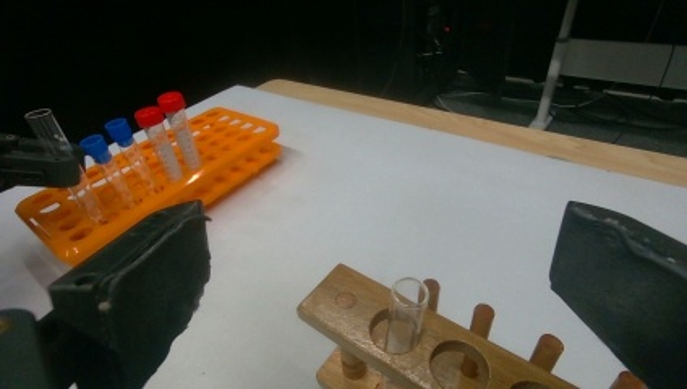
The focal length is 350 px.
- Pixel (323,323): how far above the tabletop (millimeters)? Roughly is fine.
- 85 mm
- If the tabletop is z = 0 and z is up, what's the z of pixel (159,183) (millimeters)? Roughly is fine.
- 47 mm
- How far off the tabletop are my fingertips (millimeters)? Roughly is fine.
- 156 mm
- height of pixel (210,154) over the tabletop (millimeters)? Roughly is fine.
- 46 mm
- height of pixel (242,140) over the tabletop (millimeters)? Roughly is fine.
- 41 mm
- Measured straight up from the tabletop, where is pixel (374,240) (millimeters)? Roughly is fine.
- 0 mm
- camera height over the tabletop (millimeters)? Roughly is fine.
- 232 mm
